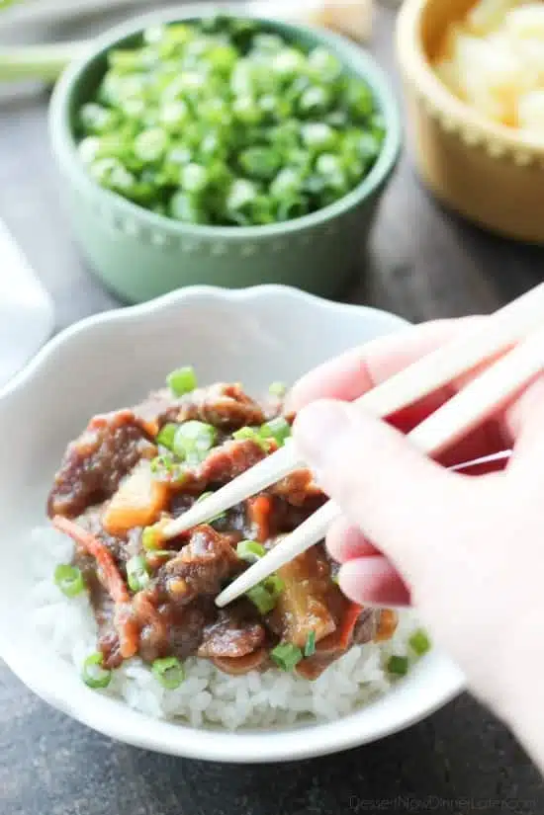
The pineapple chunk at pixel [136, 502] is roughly 1.5 cm across.
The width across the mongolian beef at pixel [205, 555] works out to 9.9 cm.
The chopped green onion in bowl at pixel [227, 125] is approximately 11.2 cm in width.
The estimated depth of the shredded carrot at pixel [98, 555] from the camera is 45.4 cm.
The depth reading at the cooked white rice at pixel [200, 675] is 45.2 cm.
